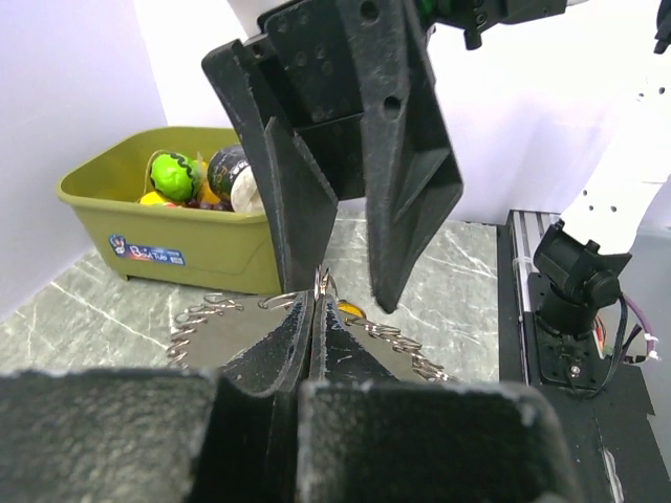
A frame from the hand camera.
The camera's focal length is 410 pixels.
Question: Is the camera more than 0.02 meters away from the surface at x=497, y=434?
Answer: Yep

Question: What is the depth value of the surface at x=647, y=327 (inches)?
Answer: 20.7 inches

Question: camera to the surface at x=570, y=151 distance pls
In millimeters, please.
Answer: 690 millimeters

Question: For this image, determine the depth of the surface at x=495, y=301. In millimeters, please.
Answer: 593 millimeters

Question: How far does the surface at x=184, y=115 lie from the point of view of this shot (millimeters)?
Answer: 851 millimeters

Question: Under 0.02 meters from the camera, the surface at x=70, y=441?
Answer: Nope

